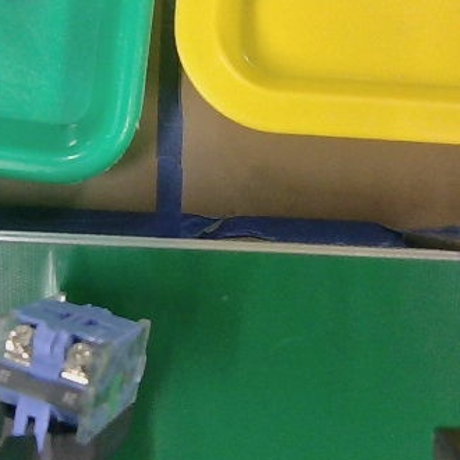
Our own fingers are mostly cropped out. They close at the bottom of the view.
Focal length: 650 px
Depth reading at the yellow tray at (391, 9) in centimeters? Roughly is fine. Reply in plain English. The depth of the yellow tray at (391, 9) is 25 centimetres.
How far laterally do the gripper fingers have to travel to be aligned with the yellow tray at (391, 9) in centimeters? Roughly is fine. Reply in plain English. The sideways correction needed to align the end effector with the yellow tray at (391, 9) is 7 centimetres to the right.
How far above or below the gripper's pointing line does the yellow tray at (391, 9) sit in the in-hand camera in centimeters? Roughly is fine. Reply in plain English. The up/down move of the end effector in its own frame that lines it up with the yellow tray at (391, 9) is 12 centimetres up.
